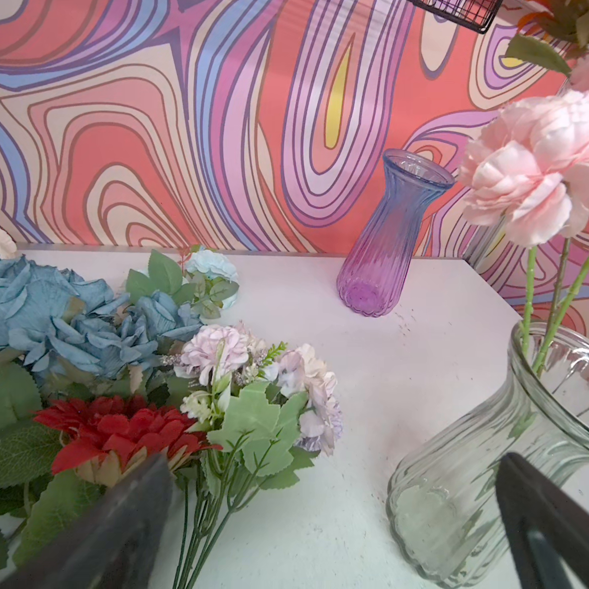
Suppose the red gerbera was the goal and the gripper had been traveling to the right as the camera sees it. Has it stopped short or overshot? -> overshot
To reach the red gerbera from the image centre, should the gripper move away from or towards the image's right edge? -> away from
